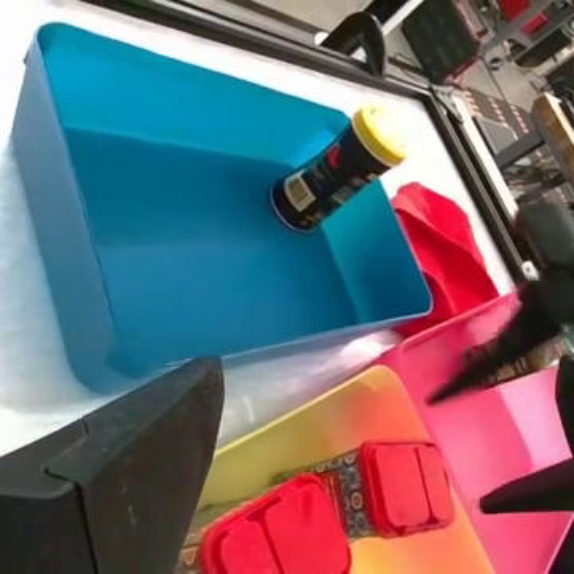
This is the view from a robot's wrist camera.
1. the depth at the blue tray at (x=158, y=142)?
36.1 centimeters
2. How big a vertical shift, in the gripper's own frame, aims the gripper at the blue tray?
3.0 centimeters up
3. how far left-right is the blue tray relative to the hand
14.4 centimeters to the left
